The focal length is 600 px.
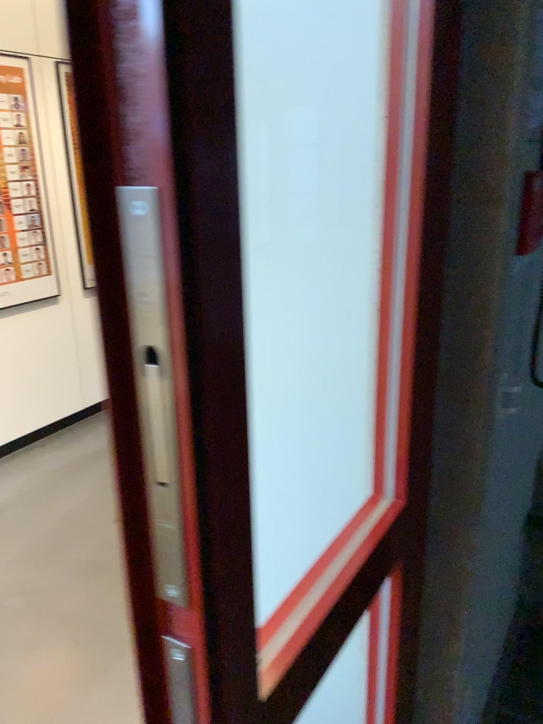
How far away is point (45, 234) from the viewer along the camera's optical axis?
11.4 feet

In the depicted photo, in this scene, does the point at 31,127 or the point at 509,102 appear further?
the point at 31,127

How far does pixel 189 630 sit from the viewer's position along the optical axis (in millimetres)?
528

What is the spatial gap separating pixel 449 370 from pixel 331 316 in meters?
0.34

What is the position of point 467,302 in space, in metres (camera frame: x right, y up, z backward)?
(0.30, 0.08, -0.92)

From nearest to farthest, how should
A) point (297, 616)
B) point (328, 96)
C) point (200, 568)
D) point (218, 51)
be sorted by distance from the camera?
point (218, 51)
point (200, 568)
point (297, 616)
point (328, 96)

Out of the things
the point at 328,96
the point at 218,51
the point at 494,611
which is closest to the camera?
the point at 218,51

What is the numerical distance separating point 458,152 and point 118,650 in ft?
6.24

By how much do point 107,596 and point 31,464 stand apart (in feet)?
4.36

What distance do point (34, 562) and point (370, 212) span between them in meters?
2.15

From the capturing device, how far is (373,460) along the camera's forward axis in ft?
3.03

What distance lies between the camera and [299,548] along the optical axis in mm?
1360

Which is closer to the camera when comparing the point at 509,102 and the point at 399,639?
the point at 509,102

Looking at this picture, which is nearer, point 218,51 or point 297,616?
point 218,51

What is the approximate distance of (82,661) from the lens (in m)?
2.00

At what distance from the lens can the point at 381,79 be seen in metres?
0.96

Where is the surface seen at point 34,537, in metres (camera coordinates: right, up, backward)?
(-1.06, -0.82, -2.70)

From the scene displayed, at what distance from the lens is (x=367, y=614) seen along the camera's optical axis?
3.30 ft

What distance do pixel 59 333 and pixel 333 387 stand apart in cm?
275

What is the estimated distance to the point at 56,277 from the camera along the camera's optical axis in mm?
3582

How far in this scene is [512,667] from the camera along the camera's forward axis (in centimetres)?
192

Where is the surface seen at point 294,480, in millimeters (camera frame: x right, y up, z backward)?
(52, -277, -1315)

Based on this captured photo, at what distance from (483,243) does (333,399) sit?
1.65 ft
